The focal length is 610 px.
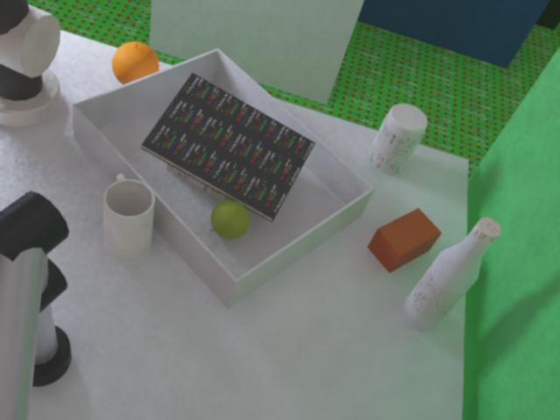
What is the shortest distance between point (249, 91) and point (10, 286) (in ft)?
2.217

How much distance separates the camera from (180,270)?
90.8cm

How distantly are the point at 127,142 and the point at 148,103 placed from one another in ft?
0.308

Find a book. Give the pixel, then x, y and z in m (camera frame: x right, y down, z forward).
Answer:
(229, 146), at (-0.078, -0.098, 0.951)

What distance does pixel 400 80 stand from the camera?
8.663 ft

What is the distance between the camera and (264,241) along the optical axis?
970 mm

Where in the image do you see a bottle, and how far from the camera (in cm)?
[449, 278], 82.6 cm

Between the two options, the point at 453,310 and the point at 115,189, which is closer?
the point at 115,189

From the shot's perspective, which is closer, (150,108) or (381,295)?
(381,295)

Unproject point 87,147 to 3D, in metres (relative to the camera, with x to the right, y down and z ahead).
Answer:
(-0.314, -0.102, 0.998)

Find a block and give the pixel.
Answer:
[403, 240]

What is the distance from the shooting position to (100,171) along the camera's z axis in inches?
38.97

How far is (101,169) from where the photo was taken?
99.3 cm

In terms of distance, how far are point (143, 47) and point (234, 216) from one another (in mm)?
384

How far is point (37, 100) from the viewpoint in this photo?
3.312ft

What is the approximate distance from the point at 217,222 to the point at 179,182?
130 mm

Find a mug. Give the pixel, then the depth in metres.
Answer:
(128, 230), 0.845 metres

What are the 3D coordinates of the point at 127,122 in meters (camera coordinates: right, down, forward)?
(-0.265, -0.151, 1.065)

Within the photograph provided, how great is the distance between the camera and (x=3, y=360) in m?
0.492

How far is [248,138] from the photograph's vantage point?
964mm

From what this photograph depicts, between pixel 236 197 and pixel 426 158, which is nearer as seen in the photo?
pixel 236 197
